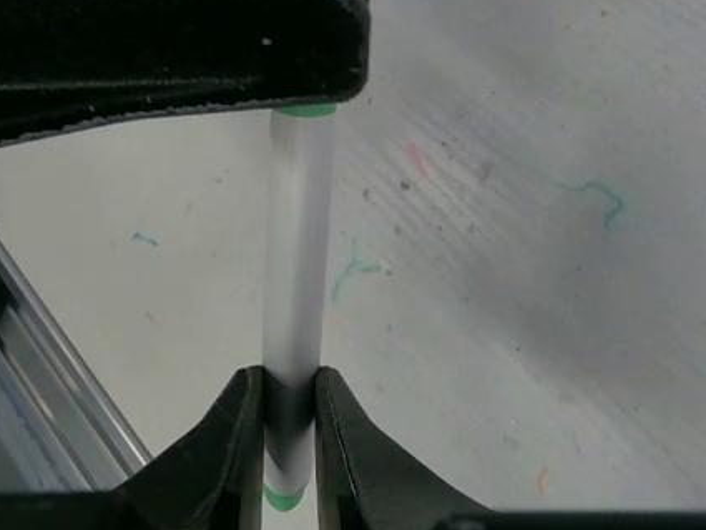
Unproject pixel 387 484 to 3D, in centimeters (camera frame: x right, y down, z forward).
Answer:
(0.4, 2.8, 8.3)

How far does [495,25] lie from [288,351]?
0.439ft

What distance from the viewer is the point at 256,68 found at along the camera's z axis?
7.5 cm

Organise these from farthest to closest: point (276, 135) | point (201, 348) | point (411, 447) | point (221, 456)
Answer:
point (201, 348)
point (411, 447)
point (276, 135)
point (221, 456)

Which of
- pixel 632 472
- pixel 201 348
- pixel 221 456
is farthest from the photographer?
pixel 201 348

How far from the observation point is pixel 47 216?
0.332m

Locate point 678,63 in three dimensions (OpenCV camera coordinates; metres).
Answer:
(0.090, -0.056, 0.188)

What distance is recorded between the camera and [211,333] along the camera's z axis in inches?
11.23

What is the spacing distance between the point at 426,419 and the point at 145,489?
17.1 cm

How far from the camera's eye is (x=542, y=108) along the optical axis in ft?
0.679

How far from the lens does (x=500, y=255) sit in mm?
219

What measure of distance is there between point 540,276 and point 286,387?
109mm

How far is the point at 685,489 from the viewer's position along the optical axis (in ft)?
0.663

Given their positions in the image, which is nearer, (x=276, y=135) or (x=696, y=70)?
(x=276, y=135)

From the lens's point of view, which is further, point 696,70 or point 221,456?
point 696,70

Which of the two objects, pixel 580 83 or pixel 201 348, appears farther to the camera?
pixel 201 348

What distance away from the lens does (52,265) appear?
1.098 ft

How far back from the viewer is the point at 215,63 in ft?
0.240

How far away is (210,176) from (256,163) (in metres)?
0.026

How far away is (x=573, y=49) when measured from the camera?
0.200 meters

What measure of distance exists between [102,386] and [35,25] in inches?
11.43

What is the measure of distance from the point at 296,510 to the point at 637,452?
0.451ft

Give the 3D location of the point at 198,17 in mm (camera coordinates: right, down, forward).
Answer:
(-17, -27, 70)
